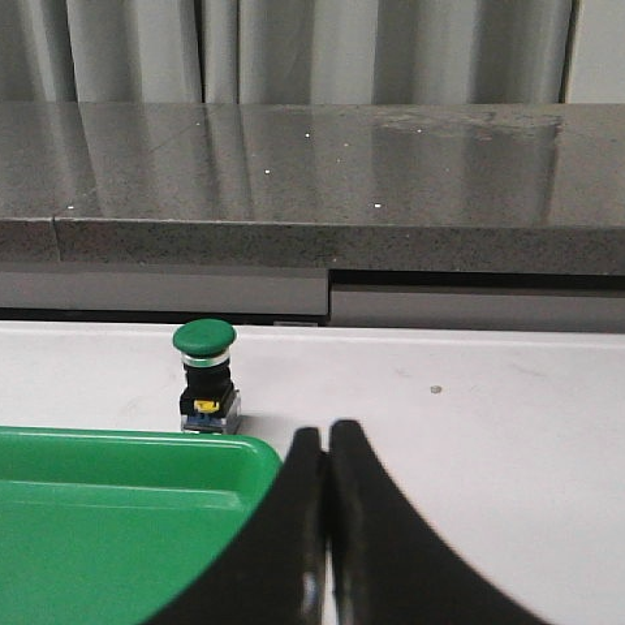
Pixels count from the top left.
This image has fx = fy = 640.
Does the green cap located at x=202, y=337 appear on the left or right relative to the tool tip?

Left.

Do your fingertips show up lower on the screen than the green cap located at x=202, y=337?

Yes.

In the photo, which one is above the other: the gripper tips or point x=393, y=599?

The gripper tips.

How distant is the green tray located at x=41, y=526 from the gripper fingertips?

Around 0.298m.

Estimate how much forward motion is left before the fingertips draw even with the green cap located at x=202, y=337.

Around 0.255m.

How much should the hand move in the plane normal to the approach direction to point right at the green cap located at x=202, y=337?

Left 0.077m, then down 0.088m.

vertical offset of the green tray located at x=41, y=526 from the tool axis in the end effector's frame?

Down 0.170m.

